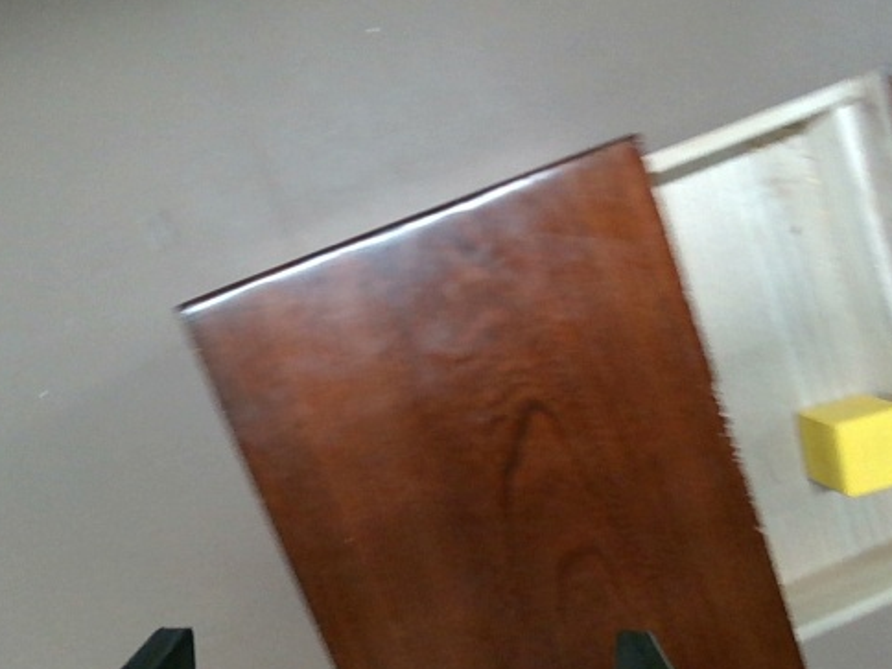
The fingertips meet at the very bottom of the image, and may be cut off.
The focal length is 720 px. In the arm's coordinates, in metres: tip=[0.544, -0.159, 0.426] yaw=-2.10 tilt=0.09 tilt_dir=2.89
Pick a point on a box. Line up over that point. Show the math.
Box: at (483, 463)
Where the gripper would land: (422, 422)
Offset right in the picture ≈ 0.032 m
Offset up in the picture ≈ -0.024 m
Picture right, in the arm's axes = (cos(yaw), sin(yaw)) = (cos(-2.10), sin(-2.10)) = (-0.505, -0.863)
Picture up, in the arm's axes = (-sin(yaw), cos(yaw)) = (0.863, -0.505)
Move = offset right × picture right + offset up × picture up = 0.032 × (-0.505, -0.863) + (-0.024) × (0.863, -0.505) = (-0.037, -0.015) m
New position = tip + move = (0.544, -0.159) + (-0.037, -0.015) = (0.507, -0.174) m
Distance to move = √((-0.037)² + (-0.015)²) = 0.040 m
Lined up already (within 0.02 m)? 0.040 ≥ 0.02, so no
